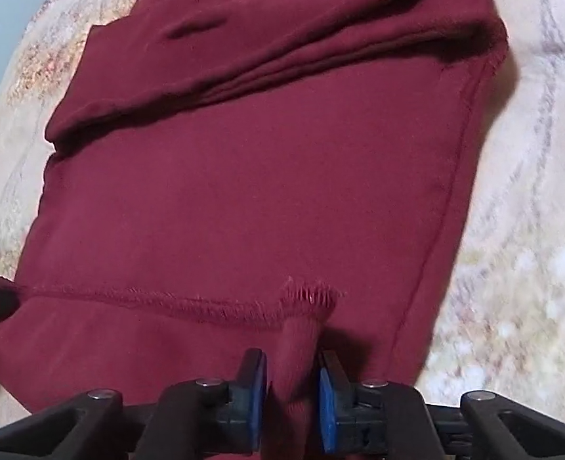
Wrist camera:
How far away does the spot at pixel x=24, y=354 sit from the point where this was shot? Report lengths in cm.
approx. 26.6 centimeters
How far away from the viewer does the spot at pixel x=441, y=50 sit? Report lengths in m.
approx. 0.210 meters
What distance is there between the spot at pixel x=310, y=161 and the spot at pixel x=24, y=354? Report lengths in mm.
approx. 208 millimeters
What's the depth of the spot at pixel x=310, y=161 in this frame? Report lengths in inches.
approx. 9.4 inches
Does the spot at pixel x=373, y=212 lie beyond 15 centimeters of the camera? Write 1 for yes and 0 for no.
1
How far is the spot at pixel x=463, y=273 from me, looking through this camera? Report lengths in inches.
approx. 6.6 inches
